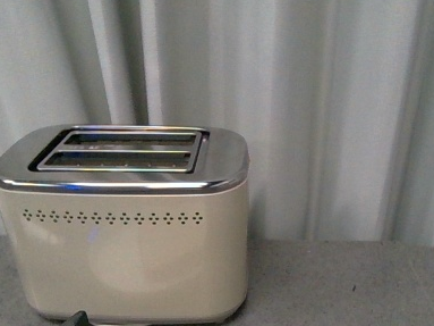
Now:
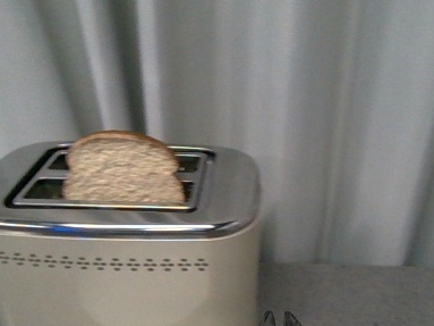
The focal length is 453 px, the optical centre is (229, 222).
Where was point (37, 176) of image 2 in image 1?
[55, 149]
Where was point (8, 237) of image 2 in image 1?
[32, 196]
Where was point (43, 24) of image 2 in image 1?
[59, 23]
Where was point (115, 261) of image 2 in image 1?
[123, 216]
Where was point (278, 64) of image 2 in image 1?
[264, 56]
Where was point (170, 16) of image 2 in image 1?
[169, 15]
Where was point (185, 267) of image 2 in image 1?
[183, 220]
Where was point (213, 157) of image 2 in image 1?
[207, 135]
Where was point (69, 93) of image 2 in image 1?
[80, 85]
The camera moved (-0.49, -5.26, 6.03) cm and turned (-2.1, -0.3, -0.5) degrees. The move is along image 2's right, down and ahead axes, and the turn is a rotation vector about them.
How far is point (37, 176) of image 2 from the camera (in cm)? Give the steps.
In image 1: (55, 149)
Lens distortion: small
Corrected for the turn = (55, 149) rotated by (2.1, 0.3, 0.5) degrees = (57, 131)
Parallax in y = 131 - 176 = -45 px
Pixels from centre = 131 - 222 = -91 px
Depth = (focal length * move down - pixels from centre * move ahead) / parallax = (453 * (-5.26) - (-91) * 6.03) / (-45) = (-2382.78 - (-548.73)) / (-45) = -1834.05 / (-45) = 40.8 cm
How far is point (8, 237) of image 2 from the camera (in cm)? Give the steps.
In image 1: (32, 196)
Lens distortion: small
Corrected for the turn = (32, 196) rotated by (2.1, 0.3, 0.5) degrees = (35, 178)
Parallax in y = 178 - 237 = -59 px
Pixels from centre = 178 - 222 = -44 px
Depth = (focal length * move down - pixels from centre * move ahead) / parallax = (453 * (-5.26) - (-44) * 6.03) / (-59) = (-2382.78 - (-265.32)) / (-59) = -2117.46 / (-59) = 35.9 cm
